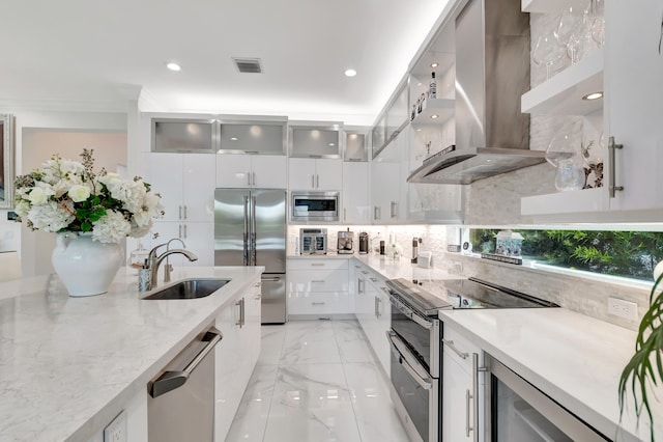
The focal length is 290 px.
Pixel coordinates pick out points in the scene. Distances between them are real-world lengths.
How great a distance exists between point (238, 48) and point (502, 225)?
2843mm

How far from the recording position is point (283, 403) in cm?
216

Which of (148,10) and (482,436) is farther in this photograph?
(148,10)

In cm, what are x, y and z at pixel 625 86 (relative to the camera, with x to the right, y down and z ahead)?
(81, -37, 80)

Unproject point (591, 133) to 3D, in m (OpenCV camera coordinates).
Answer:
(1.10, -0.37, 1.22)

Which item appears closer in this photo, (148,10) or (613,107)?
(613,107)

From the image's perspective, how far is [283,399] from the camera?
219 centimetres

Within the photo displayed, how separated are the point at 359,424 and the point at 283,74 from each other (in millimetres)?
3435

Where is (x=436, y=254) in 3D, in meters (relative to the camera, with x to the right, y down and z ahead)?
(1.04, 0.33, 2.85)

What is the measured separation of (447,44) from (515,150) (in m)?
1.21

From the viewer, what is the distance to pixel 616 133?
0.82 meters

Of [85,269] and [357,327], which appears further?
[357,327]

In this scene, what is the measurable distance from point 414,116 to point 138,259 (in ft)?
7.77

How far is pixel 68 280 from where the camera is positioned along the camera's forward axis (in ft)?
4.66

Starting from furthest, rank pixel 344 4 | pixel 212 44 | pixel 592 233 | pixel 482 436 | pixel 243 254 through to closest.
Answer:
pixel 243 254 → pixel 212 44 → pixel 344 4 → pixel 592 233 → pixel 482 436

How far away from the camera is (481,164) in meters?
1.63

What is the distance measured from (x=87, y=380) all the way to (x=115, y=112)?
4.64 metres

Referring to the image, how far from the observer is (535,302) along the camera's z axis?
1.55 metres

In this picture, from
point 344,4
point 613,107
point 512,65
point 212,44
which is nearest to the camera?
point 613,107

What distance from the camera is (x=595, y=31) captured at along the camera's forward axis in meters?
1.06

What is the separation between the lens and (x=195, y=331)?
1092mm

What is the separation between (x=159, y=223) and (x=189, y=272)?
78.6 inches

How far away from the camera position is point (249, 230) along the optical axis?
379 cm
